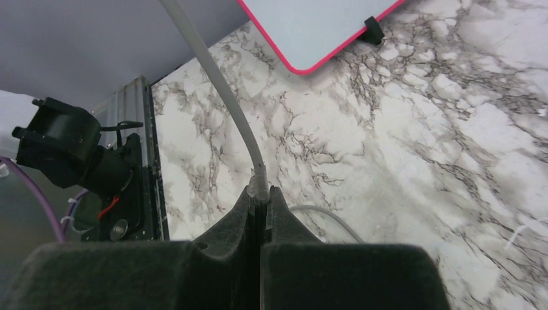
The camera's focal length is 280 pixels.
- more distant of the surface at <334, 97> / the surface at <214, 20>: The surface at <214, 20>.
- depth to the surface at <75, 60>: 56cm.
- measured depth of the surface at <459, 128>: 27cm.
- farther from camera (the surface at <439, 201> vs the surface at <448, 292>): The surface at <439, 201>.
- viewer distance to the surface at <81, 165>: 35cm.
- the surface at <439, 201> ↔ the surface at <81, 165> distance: 40cm.
